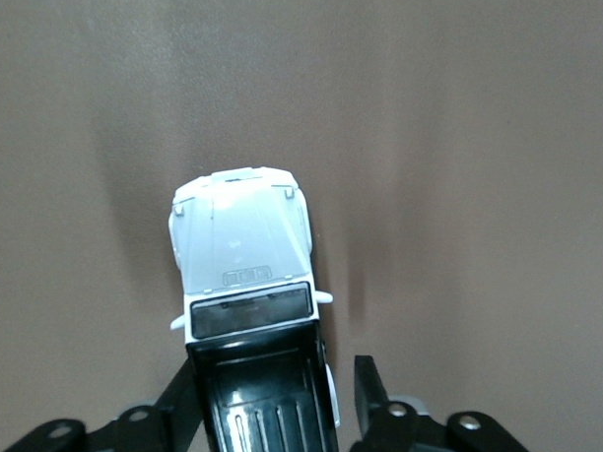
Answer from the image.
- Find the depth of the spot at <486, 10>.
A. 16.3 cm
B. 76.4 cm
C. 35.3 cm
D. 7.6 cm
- A. 16.3 cm
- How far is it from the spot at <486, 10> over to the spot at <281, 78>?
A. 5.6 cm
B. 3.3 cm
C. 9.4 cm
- C. 9.4 cm
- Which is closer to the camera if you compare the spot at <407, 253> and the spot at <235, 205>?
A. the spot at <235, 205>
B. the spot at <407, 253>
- A. the spot at <235, 205>
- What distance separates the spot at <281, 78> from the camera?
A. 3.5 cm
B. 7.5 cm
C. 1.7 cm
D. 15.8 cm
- D. 15.8 cm
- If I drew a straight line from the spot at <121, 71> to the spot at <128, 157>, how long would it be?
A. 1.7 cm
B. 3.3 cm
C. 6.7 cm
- B. 3.3 cm
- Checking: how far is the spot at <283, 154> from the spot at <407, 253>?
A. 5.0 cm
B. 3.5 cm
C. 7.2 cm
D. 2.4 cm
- C. 7.2 cm
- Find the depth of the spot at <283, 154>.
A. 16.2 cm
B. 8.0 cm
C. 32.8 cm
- A. 16.2 cm
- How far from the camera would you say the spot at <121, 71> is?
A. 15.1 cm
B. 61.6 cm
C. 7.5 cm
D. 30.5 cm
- A. 15.1 cm
